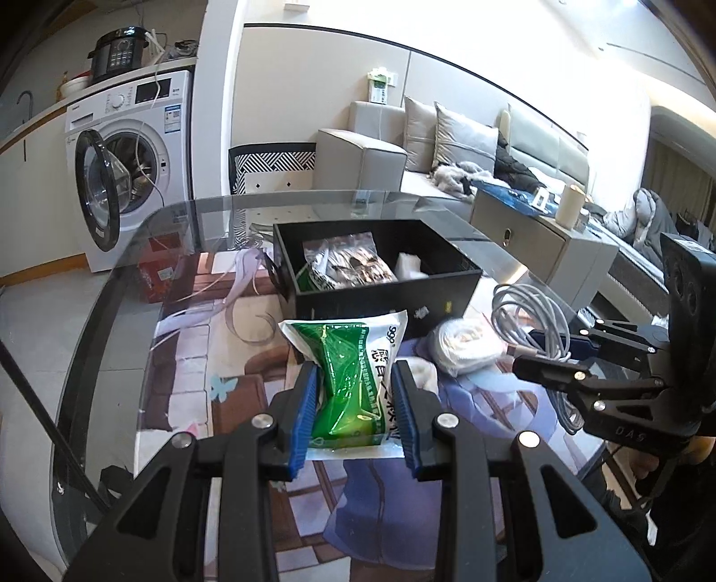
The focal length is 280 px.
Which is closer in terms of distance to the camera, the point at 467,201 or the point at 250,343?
the point at 250,343

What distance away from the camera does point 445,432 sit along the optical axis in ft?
0.24

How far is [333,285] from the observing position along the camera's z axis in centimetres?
22.8

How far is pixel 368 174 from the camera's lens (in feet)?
3.09

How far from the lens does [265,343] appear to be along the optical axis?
235 millimetres

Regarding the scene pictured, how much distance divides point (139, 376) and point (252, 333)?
11.8 centimetres

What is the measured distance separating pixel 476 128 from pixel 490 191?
776 mm

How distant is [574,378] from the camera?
120 mm

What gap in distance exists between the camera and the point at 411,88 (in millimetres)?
1383

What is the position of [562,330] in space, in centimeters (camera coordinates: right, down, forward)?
(15.1, 2.4, 15.9)

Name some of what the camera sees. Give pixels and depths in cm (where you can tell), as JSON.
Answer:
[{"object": "round glass table", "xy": [112, 314]}, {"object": "black box", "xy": [381, 305], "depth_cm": 21.5}, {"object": "patterned chair", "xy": [273, 170], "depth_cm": 147.7}, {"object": "washing machine", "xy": [130, 170]}, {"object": "sofa", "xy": [361, 160], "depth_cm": 91.4}]

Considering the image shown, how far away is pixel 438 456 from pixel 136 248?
1.580ft

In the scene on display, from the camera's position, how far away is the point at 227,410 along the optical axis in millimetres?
177

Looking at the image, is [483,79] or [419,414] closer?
[419,414]

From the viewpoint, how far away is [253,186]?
1.50 metres

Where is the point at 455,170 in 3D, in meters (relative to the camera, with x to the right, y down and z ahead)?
(0.466, -0.598, 1.139)

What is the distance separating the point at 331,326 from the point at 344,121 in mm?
1692

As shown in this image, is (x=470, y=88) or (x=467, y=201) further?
(x=470, y=88)
